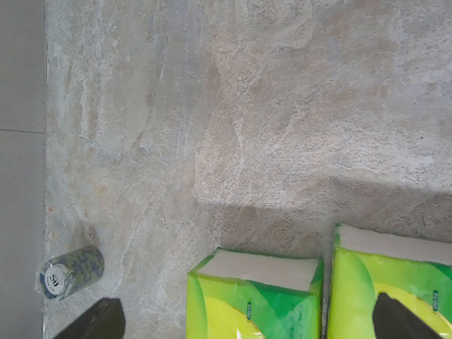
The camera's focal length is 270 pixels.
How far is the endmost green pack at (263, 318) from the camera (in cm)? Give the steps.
Actual size ~ 9.3 cm
Edges: (186, 316), (320, 320)
Size in pixels = sqrt((320 - 186)**2 + (320 - 316)**2) = 134 px
Depth = focal length * actual size / size in pixels = 270 * 9.3 / 134 = 18.7 cm
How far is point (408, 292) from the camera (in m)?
0.156
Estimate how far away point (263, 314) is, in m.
0.178
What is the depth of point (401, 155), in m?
0.214
